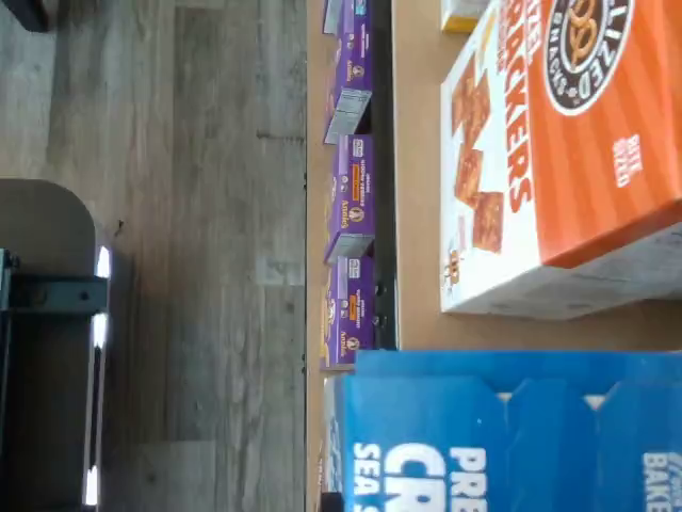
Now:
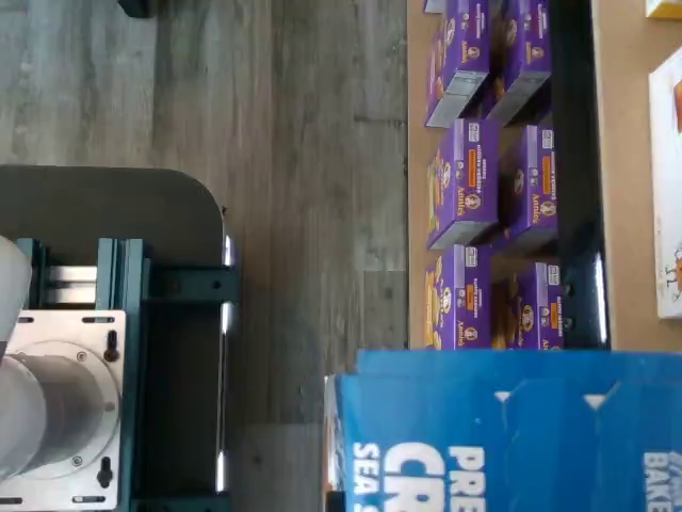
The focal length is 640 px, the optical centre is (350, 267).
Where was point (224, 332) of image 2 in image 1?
[98, 345]
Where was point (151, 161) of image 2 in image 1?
[44, 175]
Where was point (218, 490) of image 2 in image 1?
[85, 505]
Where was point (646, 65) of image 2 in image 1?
[438, 76]
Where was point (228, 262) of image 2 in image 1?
[103, 274]
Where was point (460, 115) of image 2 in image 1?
[354, 132]
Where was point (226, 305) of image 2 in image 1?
[100, 317]
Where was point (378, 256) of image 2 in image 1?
[280, 270]
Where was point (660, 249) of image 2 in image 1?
[442, 246]
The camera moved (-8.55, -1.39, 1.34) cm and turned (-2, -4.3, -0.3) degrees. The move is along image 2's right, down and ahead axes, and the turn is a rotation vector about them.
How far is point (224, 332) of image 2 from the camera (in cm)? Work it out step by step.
Match in image 1: (98, 345)
Lens distortion: small
Without the rotation = (98, 345) rotated by (2, 4.3, 0.3) degrees = (152, 320)
Disparity in x = 152 − 224 = -72 px
Pixels from centre = 152 − 350 = -198 px
Depth = (focal length × move right − pixels from centre × move ahead) / disparity = (640 × (-8.55) − (-198) × 1.34) / (-72) = (-5472 − (-265.32)) / (-72) = -5206.68 / (-72) = 72.3 cm
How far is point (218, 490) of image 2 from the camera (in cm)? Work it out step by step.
Match in image 1: (85, 505)
Lens distortion: small
Without the rotation = (85, 505) rotated by (2, 4.3, 0.3) degrees = (141, 473)
Disparity in x = 141 − 218 = -77 px
Pixels from centre = 141 − 350 = -209 px
Depth = (focal length × move right − pixels from centre × move ahead) / disparity = (640 × (-8.55) − (-209) × 1.34) / (-77) = (-5472 − (-280.06)) / (-77) = -5191.94 / (-77) = 67.4 cm
